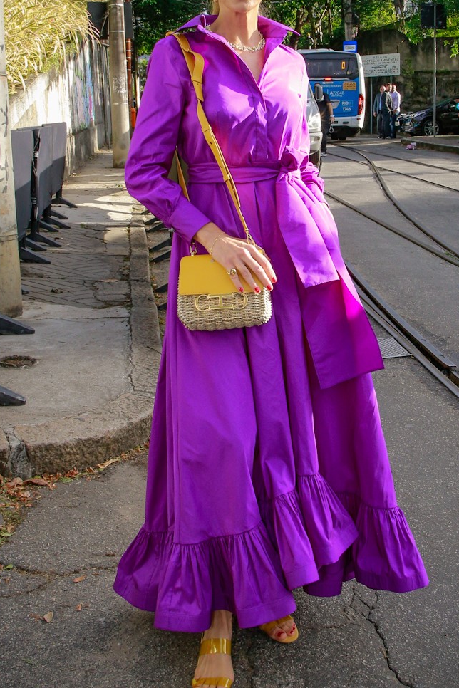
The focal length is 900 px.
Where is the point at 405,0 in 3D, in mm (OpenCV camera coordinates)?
(7615, -14911, 38400)

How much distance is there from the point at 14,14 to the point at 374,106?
2541 centimetres

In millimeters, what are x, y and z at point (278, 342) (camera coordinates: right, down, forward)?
(136, -5, 2521)

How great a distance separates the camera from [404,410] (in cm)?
462

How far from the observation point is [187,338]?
248 centimetres

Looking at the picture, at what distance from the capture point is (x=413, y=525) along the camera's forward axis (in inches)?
134

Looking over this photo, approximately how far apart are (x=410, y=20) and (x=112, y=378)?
132 feet

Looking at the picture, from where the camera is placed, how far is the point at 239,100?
244 centimetres

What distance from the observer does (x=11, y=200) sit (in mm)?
5739

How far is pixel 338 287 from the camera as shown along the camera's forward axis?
257 centimetres

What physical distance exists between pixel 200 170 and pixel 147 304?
3905 millimetres

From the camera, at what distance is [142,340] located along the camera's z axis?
541 centimetres

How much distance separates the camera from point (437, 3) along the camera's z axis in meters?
30.0

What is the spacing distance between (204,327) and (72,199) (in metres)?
10.3

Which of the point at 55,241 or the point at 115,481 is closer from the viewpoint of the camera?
the point at 115,481

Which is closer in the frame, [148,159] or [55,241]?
[148,159]

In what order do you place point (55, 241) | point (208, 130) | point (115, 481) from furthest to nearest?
point (55, 241), point (115, 481), point (208, 130)

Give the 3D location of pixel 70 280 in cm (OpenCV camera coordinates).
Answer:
(-128, -51, 729)

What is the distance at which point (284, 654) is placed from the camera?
261 centimetres

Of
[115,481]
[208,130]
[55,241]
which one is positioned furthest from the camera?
[55,241]

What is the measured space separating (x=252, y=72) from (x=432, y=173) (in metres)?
14.8

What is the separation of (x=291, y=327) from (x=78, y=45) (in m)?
15.6
